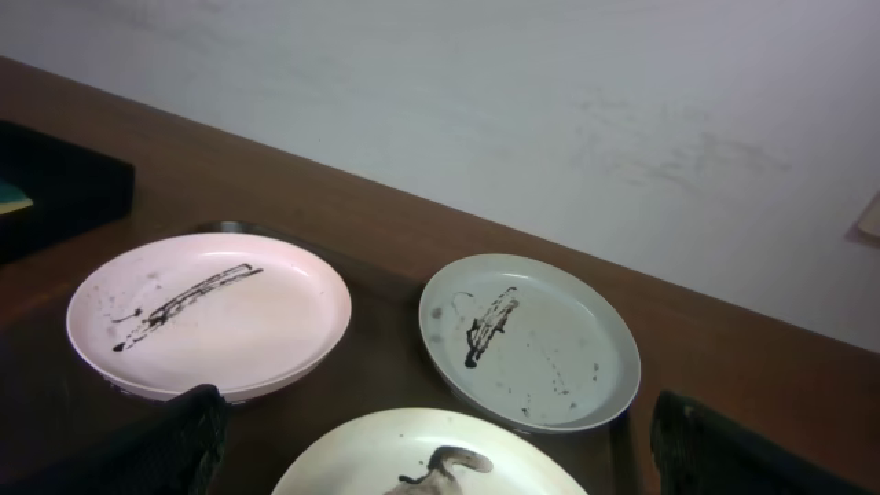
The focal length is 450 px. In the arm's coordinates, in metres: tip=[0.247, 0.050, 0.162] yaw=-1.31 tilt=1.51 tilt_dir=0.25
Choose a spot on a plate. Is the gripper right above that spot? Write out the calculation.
Plate: at (212, 308)
Where the gripper would land: below the picture
Error right in the picture ≈ -0.141 m
Error up in the picture ≈ 0.216 m
Picture right, in the arm's axes = (cos(yaw), sin(yaw)) = (cos(-1.31), sin(-1.31)) = (0.258, -0.966)
Picture up, in the arm's axes = (-sin(yaw), cos(yaw)) = (0.966, 0.258)
Move = error right × picture right + error up × picture up = -0.141 × (0.258, -0.966) + 0.216 × (0.966, 0.258) = (0.172, 0.192) m
New position = tip + move = (0.247, 0.050) + (0.172, 0.192) = (0.419, 0.242) m
Length of the move = √(0.172² + 0.192²) = 0.258 m
Lined up (within 0.02 m)? 0.258 ≥ 0.02, so no
